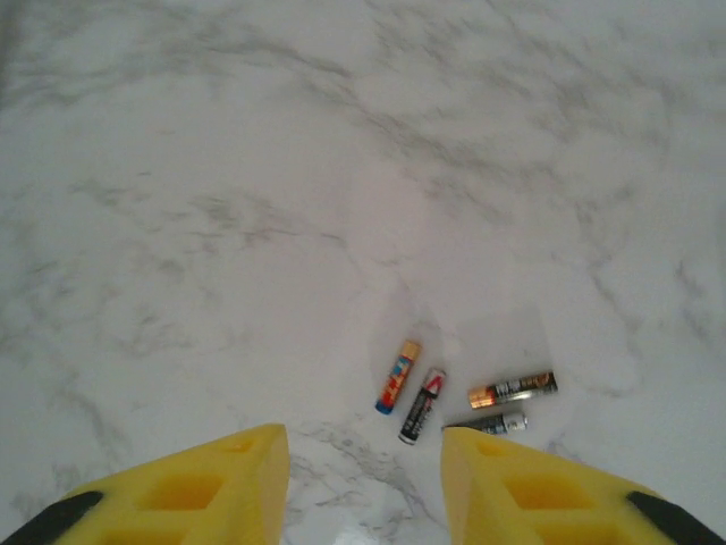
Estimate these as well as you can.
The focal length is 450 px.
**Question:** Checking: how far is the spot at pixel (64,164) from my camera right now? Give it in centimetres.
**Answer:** 39.7 cm

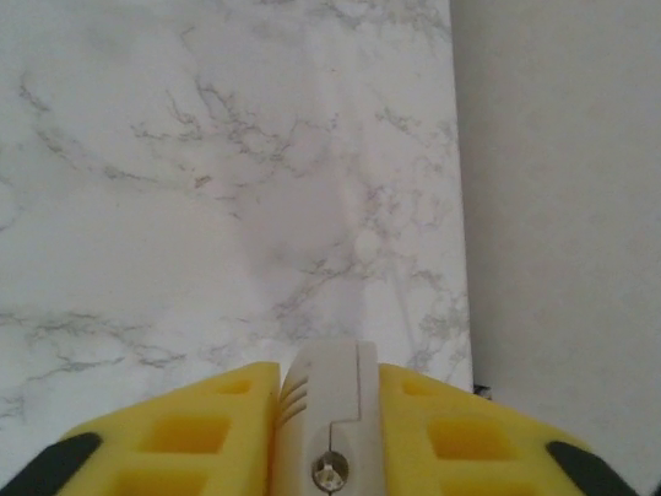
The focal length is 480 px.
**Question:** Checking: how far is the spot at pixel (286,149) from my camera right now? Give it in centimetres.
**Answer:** 35.6 cm

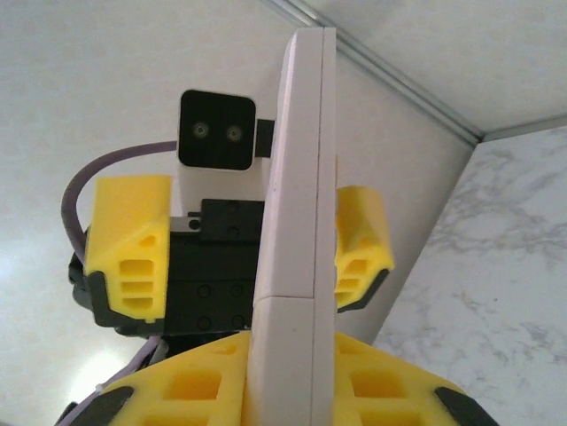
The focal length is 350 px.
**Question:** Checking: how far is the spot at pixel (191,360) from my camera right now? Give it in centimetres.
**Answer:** 7.3 cm

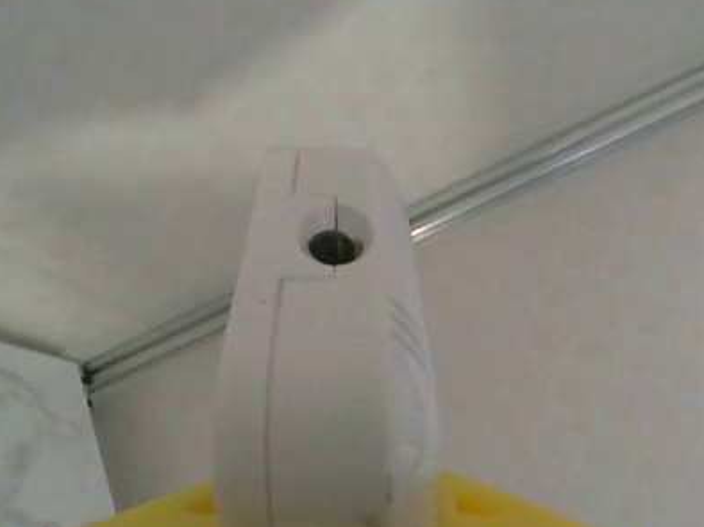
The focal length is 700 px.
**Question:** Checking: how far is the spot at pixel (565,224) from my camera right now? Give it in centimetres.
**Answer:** 79.7 cm

